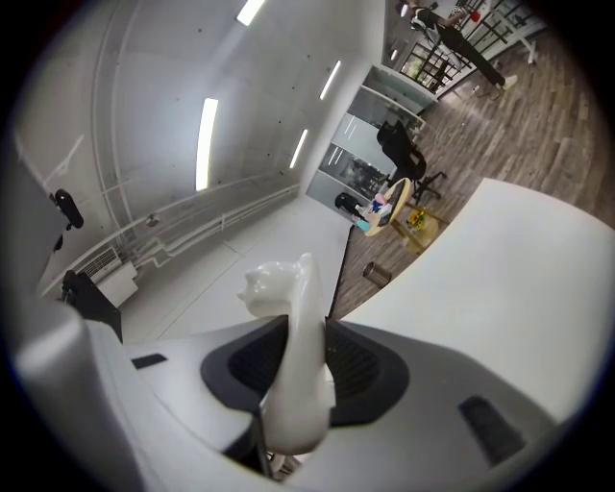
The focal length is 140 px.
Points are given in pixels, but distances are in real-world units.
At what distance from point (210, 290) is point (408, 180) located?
2.93 metres

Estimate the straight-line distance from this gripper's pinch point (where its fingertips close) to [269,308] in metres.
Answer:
0.03

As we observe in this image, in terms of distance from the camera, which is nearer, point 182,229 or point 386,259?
point 386,259

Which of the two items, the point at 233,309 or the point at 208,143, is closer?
the point at 208,143

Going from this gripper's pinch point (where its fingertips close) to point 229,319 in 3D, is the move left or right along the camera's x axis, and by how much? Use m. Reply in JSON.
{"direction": "left", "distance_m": 1.181}

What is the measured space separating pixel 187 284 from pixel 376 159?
5.95 metres

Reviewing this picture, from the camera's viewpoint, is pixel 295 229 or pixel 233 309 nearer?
pixel 233 309

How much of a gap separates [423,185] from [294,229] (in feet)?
10.54

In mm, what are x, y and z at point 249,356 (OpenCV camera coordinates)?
(-31, 61, 64)

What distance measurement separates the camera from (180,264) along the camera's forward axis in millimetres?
2118

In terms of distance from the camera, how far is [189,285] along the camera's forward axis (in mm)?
1970

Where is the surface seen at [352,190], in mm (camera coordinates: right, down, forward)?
(1686, -1962, 5014)

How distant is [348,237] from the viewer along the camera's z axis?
5021mm

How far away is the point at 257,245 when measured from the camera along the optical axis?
3.17 meters

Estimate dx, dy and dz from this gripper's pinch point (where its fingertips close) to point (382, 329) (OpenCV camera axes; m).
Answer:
(0.243, 0.210, 0.270)

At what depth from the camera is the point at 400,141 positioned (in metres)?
1.23

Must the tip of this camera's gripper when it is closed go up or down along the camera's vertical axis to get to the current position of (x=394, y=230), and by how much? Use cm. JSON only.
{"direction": "up", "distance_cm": 28.9}

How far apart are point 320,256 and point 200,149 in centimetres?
331.0

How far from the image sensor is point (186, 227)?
8.064ft

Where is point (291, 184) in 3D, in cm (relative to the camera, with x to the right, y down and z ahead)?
(-59.0, -236.2, 552.5)

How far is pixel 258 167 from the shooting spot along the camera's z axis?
4.02 metres

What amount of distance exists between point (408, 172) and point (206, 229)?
3.25 meters

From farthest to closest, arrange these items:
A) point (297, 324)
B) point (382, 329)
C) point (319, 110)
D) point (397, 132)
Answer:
point (319, 110) → point (397, 132) → point (382, 329) → point (297, 324)

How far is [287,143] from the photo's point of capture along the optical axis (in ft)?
14.43

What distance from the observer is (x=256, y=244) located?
124.61 inches

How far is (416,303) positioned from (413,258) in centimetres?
145.3

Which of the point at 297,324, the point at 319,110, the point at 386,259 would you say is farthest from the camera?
the point at 319,110
